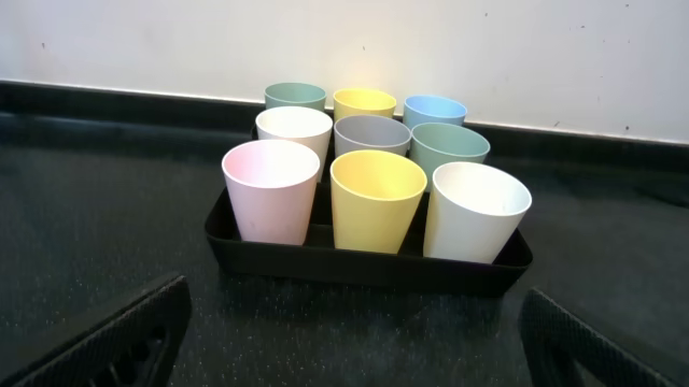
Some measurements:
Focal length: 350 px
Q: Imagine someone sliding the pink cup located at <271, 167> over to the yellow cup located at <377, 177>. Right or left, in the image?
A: right
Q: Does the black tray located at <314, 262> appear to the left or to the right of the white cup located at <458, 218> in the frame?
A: left
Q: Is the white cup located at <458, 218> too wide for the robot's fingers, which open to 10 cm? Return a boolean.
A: false
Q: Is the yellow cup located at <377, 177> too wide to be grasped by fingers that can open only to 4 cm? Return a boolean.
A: true
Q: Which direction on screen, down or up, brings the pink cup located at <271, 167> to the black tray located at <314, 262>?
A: down
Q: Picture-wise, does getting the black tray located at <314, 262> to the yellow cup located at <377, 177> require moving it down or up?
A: up
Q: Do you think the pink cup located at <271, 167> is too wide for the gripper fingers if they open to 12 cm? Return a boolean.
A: false
